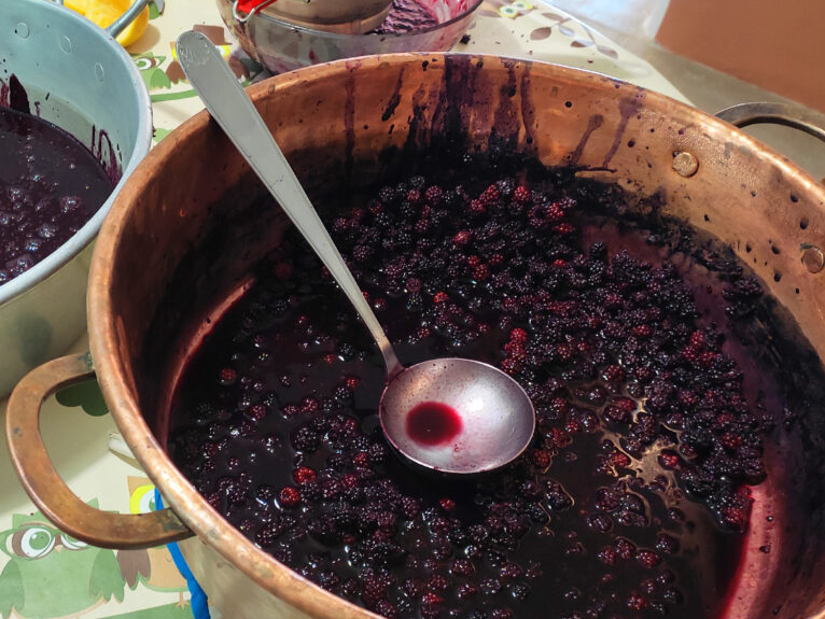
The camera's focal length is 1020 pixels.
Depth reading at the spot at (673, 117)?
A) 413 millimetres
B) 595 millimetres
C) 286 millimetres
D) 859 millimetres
B

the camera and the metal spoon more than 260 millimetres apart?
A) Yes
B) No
A

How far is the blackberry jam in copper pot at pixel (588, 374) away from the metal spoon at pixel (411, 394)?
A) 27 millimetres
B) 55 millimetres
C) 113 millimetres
C

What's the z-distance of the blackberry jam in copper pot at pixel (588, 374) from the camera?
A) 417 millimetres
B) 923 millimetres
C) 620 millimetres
C

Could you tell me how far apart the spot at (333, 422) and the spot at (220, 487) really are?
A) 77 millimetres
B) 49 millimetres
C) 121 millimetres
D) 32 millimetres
A

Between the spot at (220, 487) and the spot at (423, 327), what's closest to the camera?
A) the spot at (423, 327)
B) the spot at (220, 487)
B

